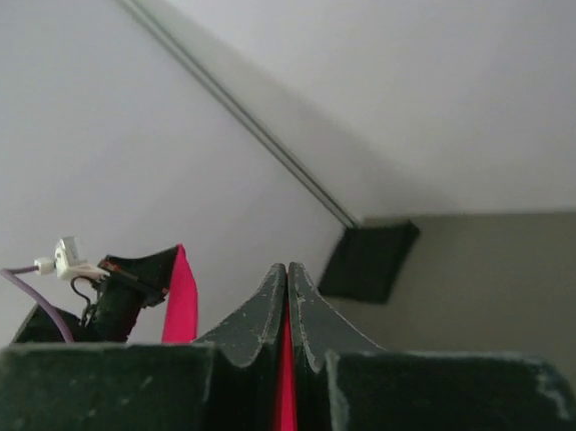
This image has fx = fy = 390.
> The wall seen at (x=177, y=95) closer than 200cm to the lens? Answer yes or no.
yes
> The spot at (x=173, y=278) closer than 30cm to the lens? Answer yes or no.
no
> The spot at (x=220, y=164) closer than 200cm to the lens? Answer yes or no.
yes
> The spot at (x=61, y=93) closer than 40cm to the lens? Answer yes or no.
no
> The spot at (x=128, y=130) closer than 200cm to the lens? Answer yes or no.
yes
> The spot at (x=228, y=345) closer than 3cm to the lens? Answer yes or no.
no
